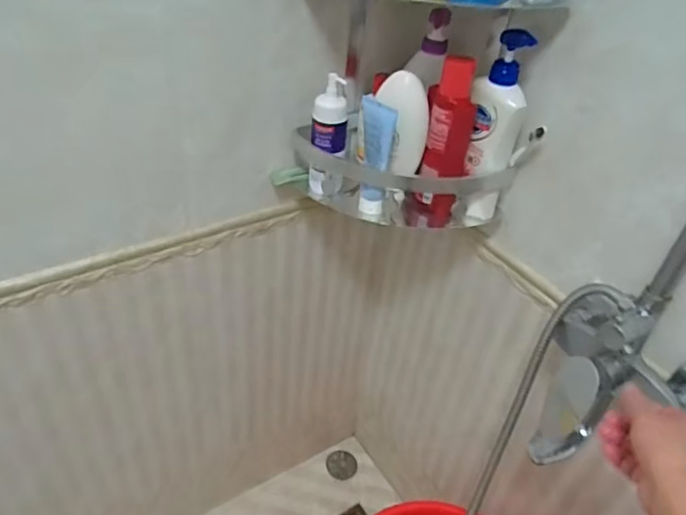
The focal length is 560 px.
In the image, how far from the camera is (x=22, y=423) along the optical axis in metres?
0.876

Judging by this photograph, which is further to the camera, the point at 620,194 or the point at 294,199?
the point at 294,199

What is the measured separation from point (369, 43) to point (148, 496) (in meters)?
1.026

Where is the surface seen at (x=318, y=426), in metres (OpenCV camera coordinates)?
(-0.066, 0.449, 1.478)

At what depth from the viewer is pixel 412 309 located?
3.700ft

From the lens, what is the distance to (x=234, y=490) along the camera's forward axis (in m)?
1.404

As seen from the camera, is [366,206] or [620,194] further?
[366,206]

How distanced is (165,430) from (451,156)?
0.778m

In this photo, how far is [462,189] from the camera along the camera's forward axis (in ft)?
2.501

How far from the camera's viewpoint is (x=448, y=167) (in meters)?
0.754

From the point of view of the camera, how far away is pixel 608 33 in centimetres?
61.3

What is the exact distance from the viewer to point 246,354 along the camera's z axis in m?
1.104

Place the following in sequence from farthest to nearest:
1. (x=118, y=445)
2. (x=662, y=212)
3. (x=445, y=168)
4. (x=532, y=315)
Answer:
(x=118, y=445) → (x=532, y=315) → (x=445, y=168) → (x=662, y=212)

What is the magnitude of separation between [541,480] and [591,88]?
0.663 metres

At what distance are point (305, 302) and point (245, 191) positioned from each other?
1.064ft

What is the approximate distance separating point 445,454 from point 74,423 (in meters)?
0.744

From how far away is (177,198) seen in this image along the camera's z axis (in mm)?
818

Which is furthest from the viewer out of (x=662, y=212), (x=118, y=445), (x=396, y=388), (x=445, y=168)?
(x=396, y=388)

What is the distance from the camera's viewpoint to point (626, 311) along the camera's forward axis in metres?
0.642

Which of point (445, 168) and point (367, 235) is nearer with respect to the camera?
point (445, 168)

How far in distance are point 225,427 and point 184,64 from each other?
81.6 centimetres

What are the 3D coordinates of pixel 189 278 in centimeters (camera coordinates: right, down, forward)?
(-25.0, 3.3, 90.4)

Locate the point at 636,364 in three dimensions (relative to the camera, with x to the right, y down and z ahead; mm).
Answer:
(346, 125, 663)
